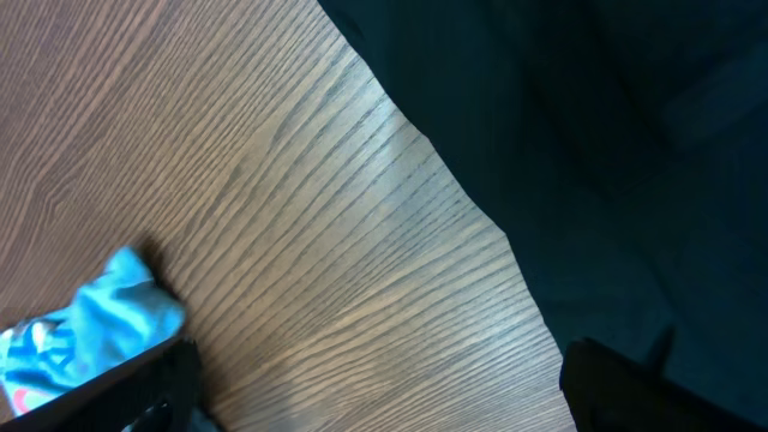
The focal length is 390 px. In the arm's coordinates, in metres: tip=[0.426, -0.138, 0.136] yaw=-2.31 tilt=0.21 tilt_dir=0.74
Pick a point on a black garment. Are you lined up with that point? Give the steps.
Black garment: at (585, 103)
Spot straight below the gripper: (433, 178)
Error right in the picture ≈ 0.065 m
Error up in the picture ≈ 0.047 m
Picture right, in the arm's axes = (cos(yaw), sin(yaw)) = (cos(-2.31), sin(-2.31)) = (-0.674, -0.739)
Picture up, in the arm's axes = (-sin(yaw), cos(yaw)) = (0.739, -0.674)
Move = error right * picture right + error up * picture up = 0.065 * (-0.674, -0.739) + 0.047 * (0.739, -0.674) = (-0.009, -0.080) m
Target = tip + move = (0.426, -0.138) + (-0.009, -0.080) = (0.417, -0.218) m
Length of the move = sqrt((-0.009)^2 + (-0.080)^2) = 0.081 m
Lined up (within 0.02 m)? 0.081 >= 0.02, so no
